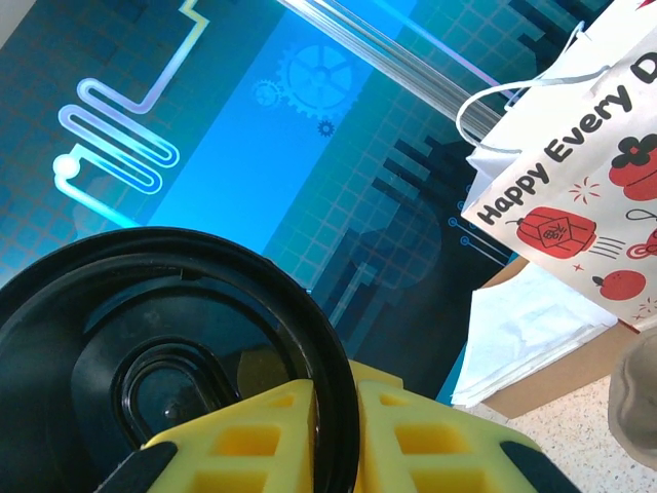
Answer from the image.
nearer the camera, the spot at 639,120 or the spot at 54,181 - The spot at 639,120
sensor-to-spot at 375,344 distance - 0.733 metres
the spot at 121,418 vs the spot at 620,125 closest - The spot at 121,418
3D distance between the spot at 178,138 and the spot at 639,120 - 0.652 metres
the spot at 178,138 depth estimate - 0.702 metres
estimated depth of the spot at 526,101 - 0.356 metres
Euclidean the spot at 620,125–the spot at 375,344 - 0.535 metres
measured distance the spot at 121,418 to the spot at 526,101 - 0.385 metres
